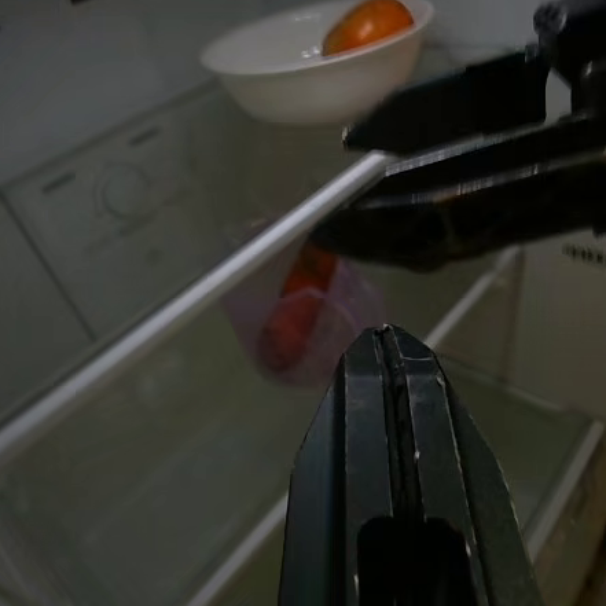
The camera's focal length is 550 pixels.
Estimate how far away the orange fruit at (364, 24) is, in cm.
39.4
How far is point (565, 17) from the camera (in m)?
0.141
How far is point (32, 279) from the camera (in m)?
0.475
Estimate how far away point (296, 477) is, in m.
0.078
